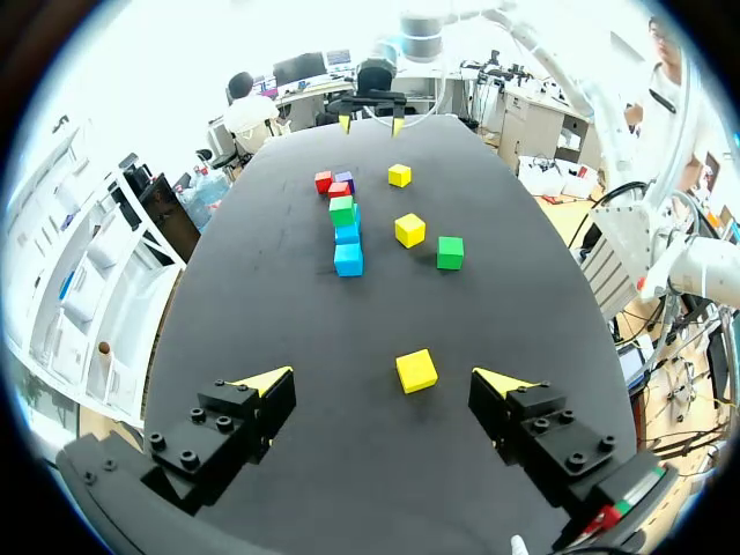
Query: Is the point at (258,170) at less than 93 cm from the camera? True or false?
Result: true
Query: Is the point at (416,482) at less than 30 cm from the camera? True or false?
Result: true
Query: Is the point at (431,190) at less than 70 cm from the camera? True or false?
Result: true
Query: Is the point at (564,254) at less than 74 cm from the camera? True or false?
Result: true
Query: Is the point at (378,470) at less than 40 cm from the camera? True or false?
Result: true
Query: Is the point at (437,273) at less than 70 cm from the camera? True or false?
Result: true
